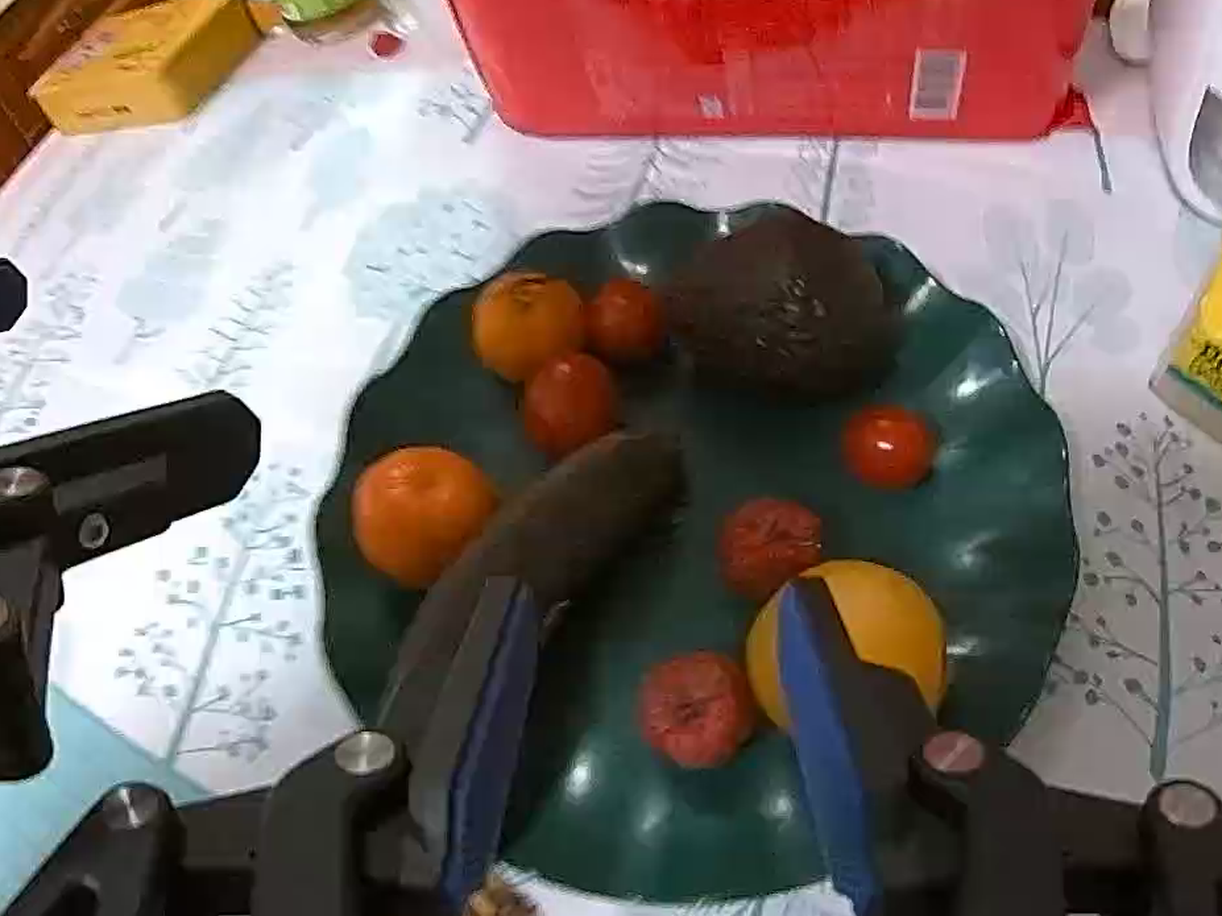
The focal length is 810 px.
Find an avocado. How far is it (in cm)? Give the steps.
Position in the image: (779, 306)
Edge pixels: (692, 361), (874, 270)
Size in pixels = sqrt((874 - 692)^2 + (361 - 270)^2) = 203 px
Real size: about 6.5 cm
Depth = focal length * real size / size in pixels = 810 * 6.5 / 203 = 25.9 cm
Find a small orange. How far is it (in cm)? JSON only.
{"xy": [421, 502], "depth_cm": 23.1}
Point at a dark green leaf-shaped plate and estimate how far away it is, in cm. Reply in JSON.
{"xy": [603, 817], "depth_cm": 19.9}
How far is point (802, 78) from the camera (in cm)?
32.3
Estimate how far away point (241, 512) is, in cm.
28.6
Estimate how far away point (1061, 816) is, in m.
0.070
